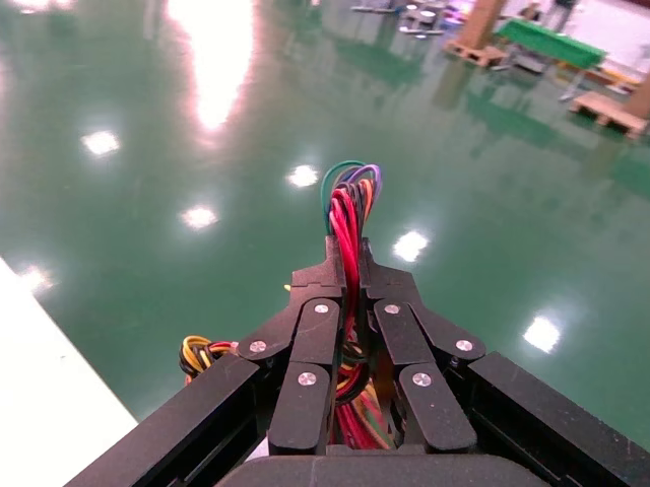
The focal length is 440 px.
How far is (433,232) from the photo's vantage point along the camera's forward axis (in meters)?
2.420

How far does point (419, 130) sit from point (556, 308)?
1797mm

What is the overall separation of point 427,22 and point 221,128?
17.013ft

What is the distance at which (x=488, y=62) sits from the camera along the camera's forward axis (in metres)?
5.896

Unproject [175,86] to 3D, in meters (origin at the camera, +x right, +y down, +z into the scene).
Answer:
(-0.954, -0.999, 2.802)

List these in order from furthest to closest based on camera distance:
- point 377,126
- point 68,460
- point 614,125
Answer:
1. point 614,125
2. point 377,126
3. point 68,460

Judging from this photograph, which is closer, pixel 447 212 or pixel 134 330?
pixel 134 330

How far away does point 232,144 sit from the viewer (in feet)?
8.139

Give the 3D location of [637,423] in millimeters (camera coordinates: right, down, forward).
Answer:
(1259, 728, 1785)

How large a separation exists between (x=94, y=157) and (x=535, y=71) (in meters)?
6.274

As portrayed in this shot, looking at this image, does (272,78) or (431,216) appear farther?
(272,78)

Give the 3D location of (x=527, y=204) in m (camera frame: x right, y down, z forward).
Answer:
(1.385, -0.268, 3.053)

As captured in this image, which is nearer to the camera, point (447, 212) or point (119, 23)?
point (447, 212)

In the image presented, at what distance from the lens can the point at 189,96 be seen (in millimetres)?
2750

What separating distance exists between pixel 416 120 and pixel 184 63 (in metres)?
1.840

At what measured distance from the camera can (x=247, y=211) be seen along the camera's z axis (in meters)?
2.077

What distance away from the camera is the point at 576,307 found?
2.283 metres

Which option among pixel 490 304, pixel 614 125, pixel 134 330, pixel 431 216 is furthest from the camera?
pixel 614 125

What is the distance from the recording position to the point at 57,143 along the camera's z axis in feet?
6.639

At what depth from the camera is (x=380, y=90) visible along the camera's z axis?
12.818ft

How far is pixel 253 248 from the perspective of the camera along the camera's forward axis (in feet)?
6.249

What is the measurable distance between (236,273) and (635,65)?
637.9 centimetres

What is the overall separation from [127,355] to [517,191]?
9.075 feet
